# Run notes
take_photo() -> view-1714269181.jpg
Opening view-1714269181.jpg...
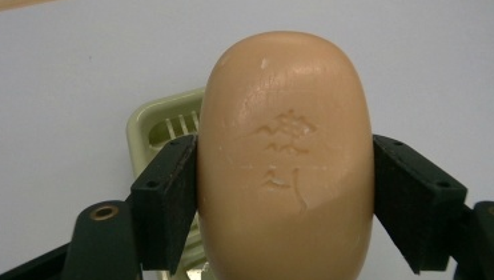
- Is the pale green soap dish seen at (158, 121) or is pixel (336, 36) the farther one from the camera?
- The more distant is pixel (336, 36).
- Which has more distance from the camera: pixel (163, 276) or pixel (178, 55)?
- Pixel (178, 55) is more distant.
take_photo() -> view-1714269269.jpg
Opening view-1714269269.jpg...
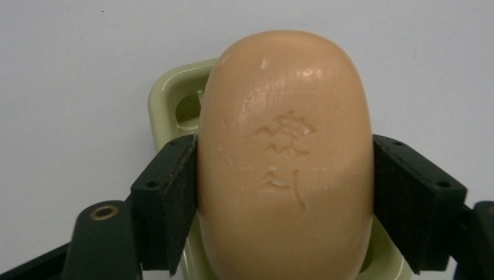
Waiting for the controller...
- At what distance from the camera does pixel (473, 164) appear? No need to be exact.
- Around 16 centimeters.
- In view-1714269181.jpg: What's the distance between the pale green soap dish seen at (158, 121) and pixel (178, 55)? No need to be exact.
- It's about 9 centimeters.
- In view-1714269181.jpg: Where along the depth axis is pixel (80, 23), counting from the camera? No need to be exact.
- It's 26 centimeters away.
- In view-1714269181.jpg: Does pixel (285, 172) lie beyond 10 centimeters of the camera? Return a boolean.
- False
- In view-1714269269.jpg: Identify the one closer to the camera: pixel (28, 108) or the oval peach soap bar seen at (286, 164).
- The oval peach soap bar seen at (286, 164), by the look of it.
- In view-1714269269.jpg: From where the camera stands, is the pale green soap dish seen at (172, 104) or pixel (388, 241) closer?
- Pixel (388, 241) is nearer the lens.
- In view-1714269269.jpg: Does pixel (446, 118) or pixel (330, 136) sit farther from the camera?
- Pixel (446, 118) is more distant.
